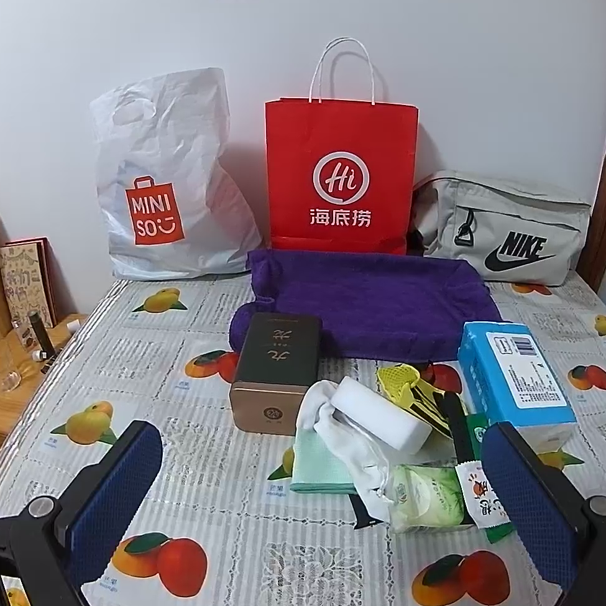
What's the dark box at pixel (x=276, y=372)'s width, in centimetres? about 7.6 cm
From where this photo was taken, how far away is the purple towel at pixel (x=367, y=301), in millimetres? about 559 mm
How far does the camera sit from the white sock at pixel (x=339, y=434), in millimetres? about 319 mm
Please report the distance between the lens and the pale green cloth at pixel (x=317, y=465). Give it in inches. about 12.5 in
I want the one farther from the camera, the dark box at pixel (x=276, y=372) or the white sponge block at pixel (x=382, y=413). the dark box
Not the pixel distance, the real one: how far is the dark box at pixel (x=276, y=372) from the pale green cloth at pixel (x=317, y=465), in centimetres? about 9.4 cm
